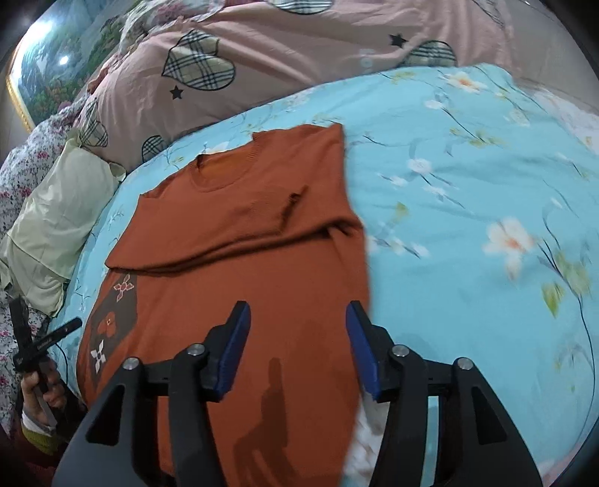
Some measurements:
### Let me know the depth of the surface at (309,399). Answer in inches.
4.9

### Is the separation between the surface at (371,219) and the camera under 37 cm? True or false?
true

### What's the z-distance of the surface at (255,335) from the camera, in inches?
6.7

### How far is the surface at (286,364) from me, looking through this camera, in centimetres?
14.5

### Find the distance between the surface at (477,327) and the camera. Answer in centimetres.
11.3

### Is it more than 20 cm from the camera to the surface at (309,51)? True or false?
true

